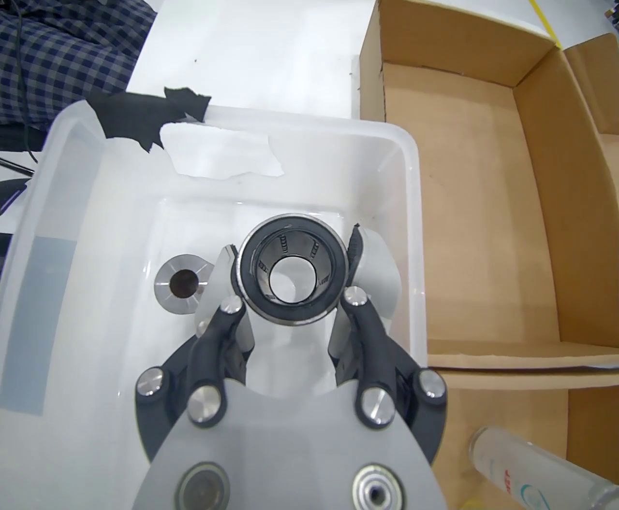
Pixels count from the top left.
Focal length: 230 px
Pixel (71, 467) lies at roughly 154 mm from the camera.
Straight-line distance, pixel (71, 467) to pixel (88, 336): 105 mm.
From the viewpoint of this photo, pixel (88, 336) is 169 mm away.
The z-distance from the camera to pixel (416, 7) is 205 mm.
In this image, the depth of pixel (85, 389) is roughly 168 mm.
